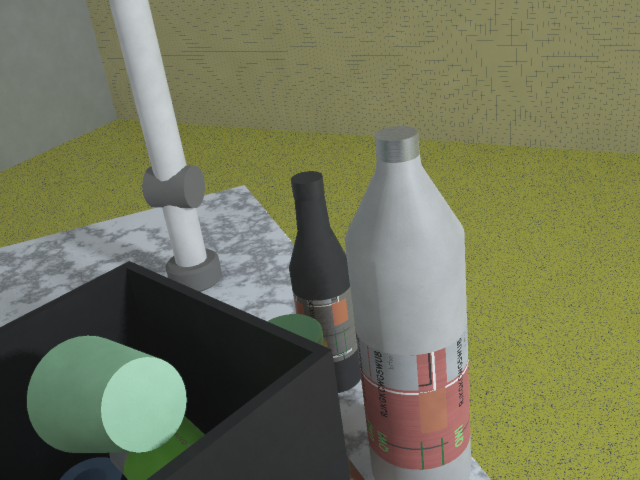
I'd like the distance from the camera to the bottle at [410, 318]. Answer in a sentence. Answer: From the lens, the bottle at [410, 318] is about 49 centimetres away.
At what distance from the camera does the cup at [104, 398] appear? Answer in a sentence. Answer: From where the picture was taken, the cup at [104, 398] is about 43 centimetres away.
How far from the cup at [104, 398] is the bottle at [410, 318]? Answer in a sentence. Answer: The segment joining the bottle at [410, 318] and the cup at [104, 398] has a length of 21 centimetres.
What distance is the spot at [503, 322] from the camera at? Answer in a sentence. Answer: The camera is separated from the spot at [503, 322] by 207 centimetres.
The spot at [173, 139] or the spot at [61, 314]: which one is nearer the camera? Answer in a sentence. Answer: Between the spot at [173, 139] and the spot at [61, 314], the one closer to the camera is the spot at [61, 314].
Ranking the spot at [171, 35] and the spot at [171, 262] by distance from the camera, which comes out farther? Answer in a sentence. Answer: In terms of distance to the camera, between the spot at [171, 35] and the spot at [171, 262] the larger belongs to the spot at [171, 35].
How far into the scene is the spot at [253, 84], counting from the camera? Answer in a sentence. Answer: From the look of it, the spot at [253, 84] is 395 centimetres from the camera.
Is the spot at [6, 400] less than 90 centimetres out from the lens? Yes or no? Answer: yes
